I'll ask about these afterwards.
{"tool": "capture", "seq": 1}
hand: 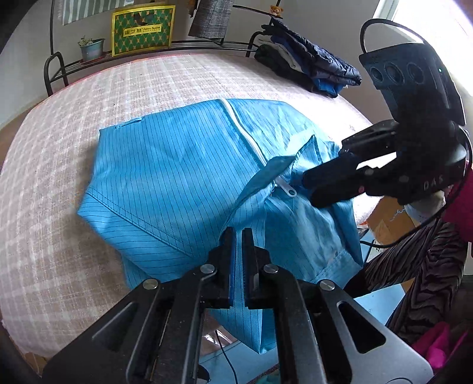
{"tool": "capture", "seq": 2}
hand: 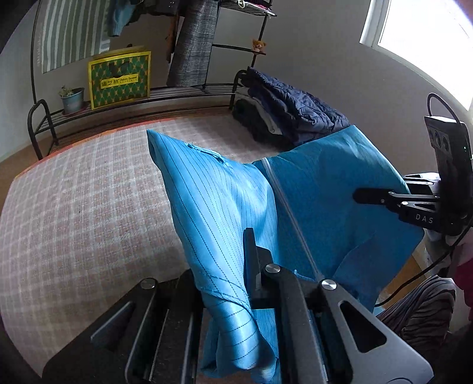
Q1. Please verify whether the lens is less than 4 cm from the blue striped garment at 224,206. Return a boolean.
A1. false

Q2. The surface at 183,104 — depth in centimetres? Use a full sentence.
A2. The z-distance from the camera to the surface at 183,104 is 126.4 cm.

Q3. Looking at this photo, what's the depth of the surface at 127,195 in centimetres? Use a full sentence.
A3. Relative to the camera, the surface at 127,195 sits at a depth of 29.5 cm.

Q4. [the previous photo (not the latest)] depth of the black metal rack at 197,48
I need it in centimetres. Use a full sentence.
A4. The camera sees the black metal rack at 197,48 at a depth of 82.7 cm.

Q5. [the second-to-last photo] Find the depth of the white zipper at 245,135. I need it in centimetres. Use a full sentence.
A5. Along the camera's viewing axis, the white zipper at 245,135 is 22.2 cm out.

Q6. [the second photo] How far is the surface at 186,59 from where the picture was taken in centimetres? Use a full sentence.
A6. The camera sees the surface at 186,59 at a depth of 67.2 cm.

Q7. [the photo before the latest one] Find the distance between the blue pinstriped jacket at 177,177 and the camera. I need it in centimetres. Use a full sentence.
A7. In camera coordinates, the blue pinstriped jacket at 177,177 has a depth of 17.1 cm.

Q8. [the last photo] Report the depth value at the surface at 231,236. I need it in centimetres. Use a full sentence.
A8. Relative to the camera, the surface at 231,236 sits at a depth of 8.5 cm.

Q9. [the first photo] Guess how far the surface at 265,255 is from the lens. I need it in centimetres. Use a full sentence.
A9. Relative to the camera, the surface at 265,255 sits at a depth of 9.0 cm.

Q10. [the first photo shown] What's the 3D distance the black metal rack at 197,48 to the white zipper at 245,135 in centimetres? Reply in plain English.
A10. Straight-line distance, the black metal rack at 197,48 to the white zipper at 245,135: 99.7 cm.

